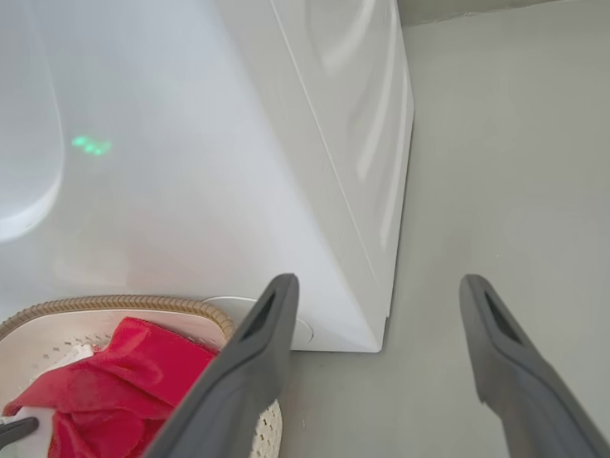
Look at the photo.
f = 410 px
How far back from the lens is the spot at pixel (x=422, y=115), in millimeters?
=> 689 mm
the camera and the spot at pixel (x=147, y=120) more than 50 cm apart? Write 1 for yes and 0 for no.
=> 0
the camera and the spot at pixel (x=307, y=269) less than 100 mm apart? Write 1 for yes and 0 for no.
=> 0
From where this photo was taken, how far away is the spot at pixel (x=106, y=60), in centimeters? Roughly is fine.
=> 21 cm
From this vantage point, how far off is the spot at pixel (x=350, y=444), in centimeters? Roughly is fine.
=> 38 cm
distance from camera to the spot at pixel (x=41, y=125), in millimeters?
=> 277 mm
